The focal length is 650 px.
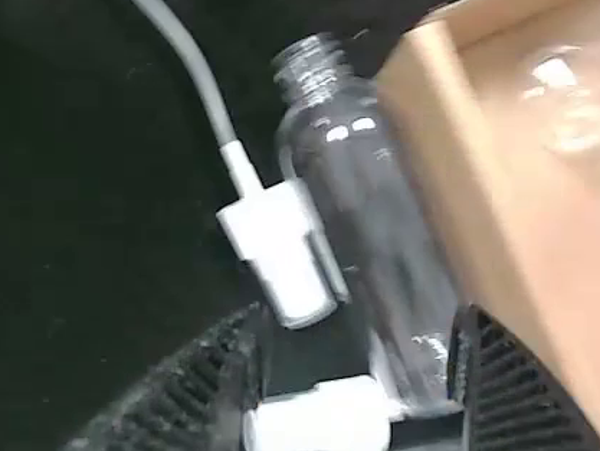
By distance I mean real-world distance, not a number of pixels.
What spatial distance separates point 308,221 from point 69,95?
8.5 centimetres

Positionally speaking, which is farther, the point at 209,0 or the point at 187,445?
the point at 209,0

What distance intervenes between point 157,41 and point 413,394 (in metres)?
0.139

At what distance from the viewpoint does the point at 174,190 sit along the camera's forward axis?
0.691 ft

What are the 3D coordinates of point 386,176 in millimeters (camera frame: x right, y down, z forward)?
(26, -15, 199)

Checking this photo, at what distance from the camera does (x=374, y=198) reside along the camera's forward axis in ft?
0.651

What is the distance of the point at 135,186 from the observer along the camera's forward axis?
0.684 ft

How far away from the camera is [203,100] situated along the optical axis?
0.214m

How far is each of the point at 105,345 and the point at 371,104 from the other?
11.2cm

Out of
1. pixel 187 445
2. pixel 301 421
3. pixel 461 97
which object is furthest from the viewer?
pixel 301 421

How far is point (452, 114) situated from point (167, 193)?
0.307 feet

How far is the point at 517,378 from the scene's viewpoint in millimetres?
109

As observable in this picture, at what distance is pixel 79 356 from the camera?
0.671 feet

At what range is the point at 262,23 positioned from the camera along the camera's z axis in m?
0.217

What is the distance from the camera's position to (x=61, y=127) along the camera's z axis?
0.681 feet

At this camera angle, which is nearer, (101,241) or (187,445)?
(187,445)

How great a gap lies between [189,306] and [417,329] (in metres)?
0.073

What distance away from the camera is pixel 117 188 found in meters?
0.208

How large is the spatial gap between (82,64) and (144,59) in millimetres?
19

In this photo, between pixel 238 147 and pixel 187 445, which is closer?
pixel 187 445

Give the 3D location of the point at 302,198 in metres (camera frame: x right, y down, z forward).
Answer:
(0.001, -0.008, 0.202)

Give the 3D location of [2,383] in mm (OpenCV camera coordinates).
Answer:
(-91, 48, 202)

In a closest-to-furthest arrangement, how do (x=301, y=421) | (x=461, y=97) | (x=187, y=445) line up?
(x=187, y=445), (x=461, y=97), (x=301, y=421)
